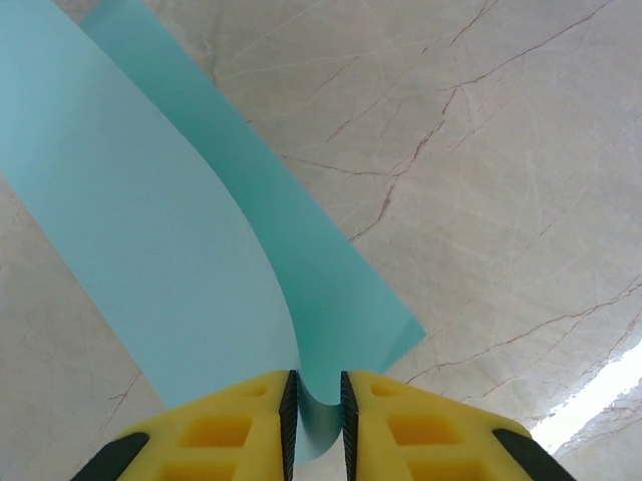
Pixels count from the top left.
Which lies at a shorter distance from the camera: point x=587, y=260 or the sheet at x=150, y=220? Answer: point x=587, y=260
From where this photo was taken, how far away is point x=289, y=168? Answer: 14.4 centimetres
If I'm looking through this camera, how far away is point x=459, y=88? Answer: 13.2 centimetres
